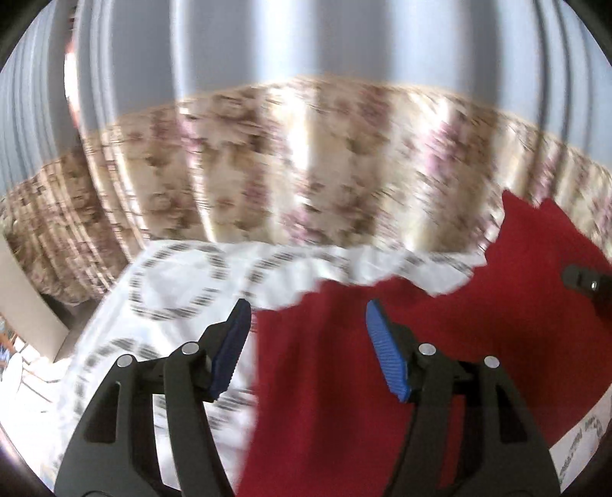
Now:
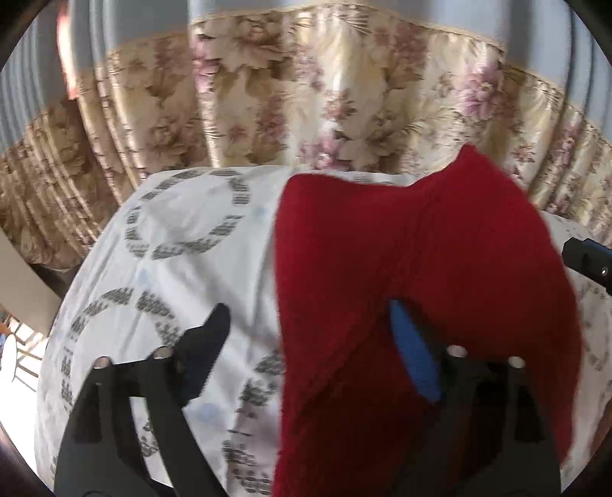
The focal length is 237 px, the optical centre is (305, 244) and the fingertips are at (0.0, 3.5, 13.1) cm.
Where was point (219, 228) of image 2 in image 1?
[202, 300]
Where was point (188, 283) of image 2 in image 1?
[175, 341]
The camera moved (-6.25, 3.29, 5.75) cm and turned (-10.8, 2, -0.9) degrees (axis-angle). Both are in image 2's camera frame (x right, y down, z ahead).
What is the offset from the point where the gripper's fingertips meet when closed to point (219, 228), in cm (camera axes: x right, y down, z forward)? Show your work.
Same point in image 1: (202, 300)
Lens distortion: too large to triangulate
Depth ≈ 23.1 cm
Right of the camera ≈ -8.8 cm
Down from the camera ≈ -1.6 cm
Offset = (right, down, depth) − fingertips = (-8.8, -1.6, 23.1) − (0.0, 3.5, 13.1) = (-8.8, -5.1, 10.0) cm
Is that point where the fingertips would close? no
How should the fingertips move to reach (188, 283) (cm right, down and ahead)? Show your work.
Same point in image 1: (175, 341)
Lens distortion: too large to triangulate
Depth ≈ 18.5 cm
Right of the camera ≈ -10.1 cm
Down from the camera ≈ 3.4 cm
Offset = (right, down, depth) − fingertips = (-10.1, 3.4, 18.5) − (0.0, 3.5, 13.1) = (-10.1, -0.1, 5.4) cm
Is that point where the fingertips would close? no
